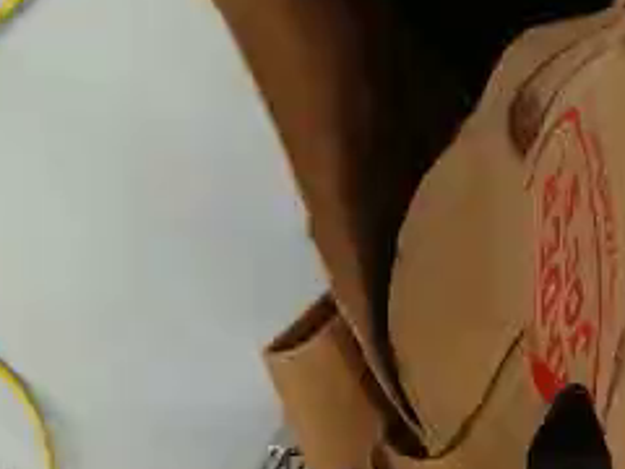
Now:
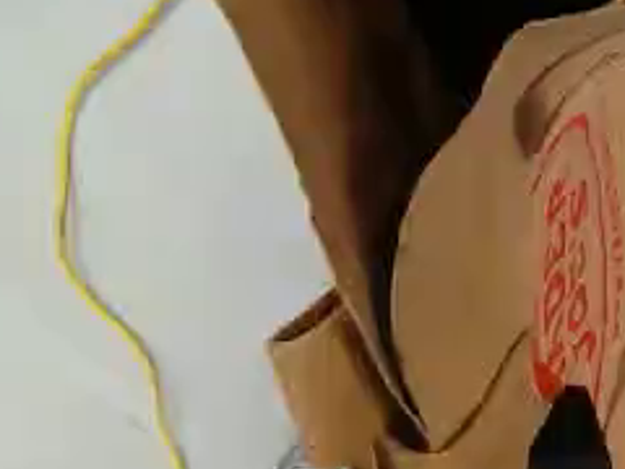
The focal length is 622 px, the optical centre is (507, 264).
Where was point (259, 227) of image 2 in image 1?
[169, 255]
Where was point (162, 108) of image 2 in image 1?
[43, 103]
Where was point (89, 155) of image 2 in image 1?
out of view
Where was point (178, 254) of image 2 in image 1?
[68, 283]
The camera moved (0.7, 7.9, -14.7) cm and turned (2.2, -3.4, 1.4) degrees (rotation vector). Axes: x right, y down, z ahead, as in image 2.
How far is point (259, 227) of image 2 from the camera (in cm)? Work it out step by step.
Match in image 1: (169, 255)
Lens distortion: small
Corrected for the turn = (169, 255) rotated by (-2.2, 3.4, -1.4) degrees = (215, 286)
Shift in y = 286 - 227 = 59 px
Pixels from centre = 286 - 264 = 22 px
Depth = (focal length × move down - pixels from centre × move ahead) / shift = (622 × 7.9 - 22 × (-14.7)) / 59 = (4913.8 - (-323.4)) / 59 = 5237.2 / 59 = 88.8 cm
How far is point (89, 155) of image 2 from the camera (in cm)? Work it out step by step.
Match in image 1: out of view, so can't triangulate
Depth ≈ 86.8 cm
